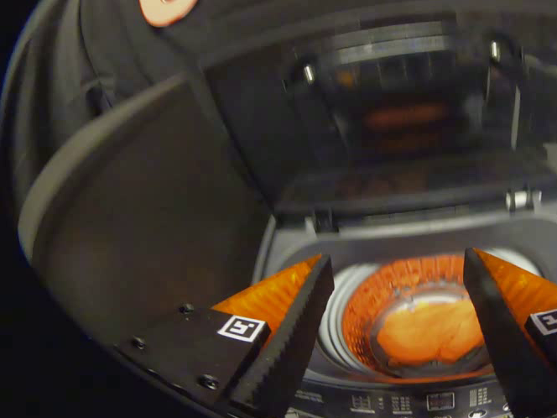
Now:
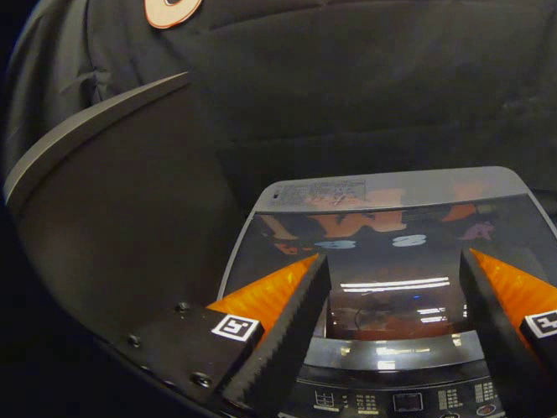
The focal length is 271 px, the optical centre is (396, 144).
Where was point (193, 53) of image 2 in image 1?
[198, 45]
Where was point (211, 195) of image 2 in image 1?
[228, 198]
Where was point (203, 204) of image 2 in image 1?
[220, 210]
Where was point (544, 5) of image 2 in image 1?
out of view
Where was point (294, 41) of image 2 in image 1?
[303, 24]
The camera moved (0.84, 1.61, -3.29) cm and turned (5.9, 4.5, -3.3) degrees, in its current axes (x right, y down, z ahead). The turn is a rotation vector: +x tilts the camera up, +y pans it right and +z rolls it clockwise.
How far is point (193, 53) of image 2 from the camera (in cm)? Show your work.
Same point in image 1: (198, 45)
Lens distortion: too large to triangulate
Depth: about 56.0 cm
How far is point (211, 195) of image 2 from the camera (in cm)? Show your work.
Same point in image 1: (228, 198)
Lens distortion: too large to triangulate
Depth: about 28.8 cm
